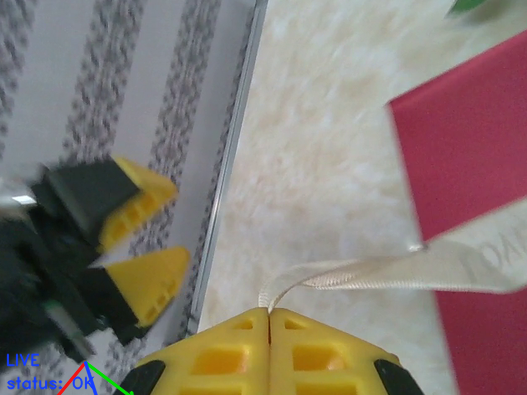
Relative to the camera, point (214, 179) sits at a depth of 0.670 m.
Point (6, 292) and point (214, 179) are 0.524 m apart.
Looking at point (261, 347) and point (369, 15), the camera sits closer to point (261, 347).
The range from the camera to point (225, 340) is 0.071 m.
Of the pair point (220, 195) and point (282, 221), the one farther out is point (220, 195).
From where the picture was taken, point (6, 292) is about 0.152 m away.
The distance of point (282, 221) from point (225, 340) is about 0.399 m.
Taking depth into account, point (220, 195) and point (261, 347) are 0.579 m apart.
